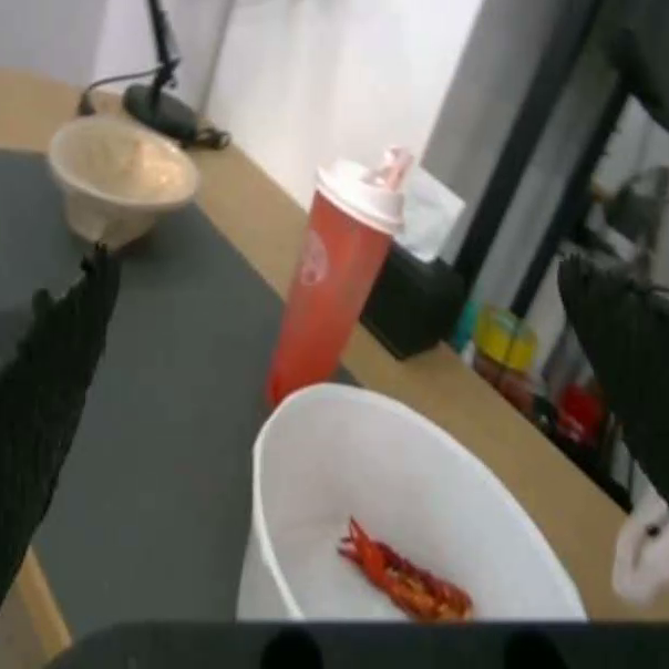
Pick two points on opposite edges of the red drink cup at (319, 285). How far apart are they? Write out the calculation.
Actual size: about 6.9 cm
Edge pixels: (293, 279), (365, 298)
Size in pixels = sqrt((365 - 293)^2 + (298 - 279)^2) = 74 px
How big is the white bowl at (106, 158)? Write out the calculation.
Actual size: about 14.6 cm
Edge pixels: (78, 118), (152, 225)
Size in pixels = sqrt((152 - 78)^2 + (225 - 118)^2) = 130 px
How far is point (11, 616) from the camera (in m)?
1.026
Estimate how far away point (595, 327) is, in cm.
11.3
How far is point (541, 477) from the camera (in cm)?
67.0
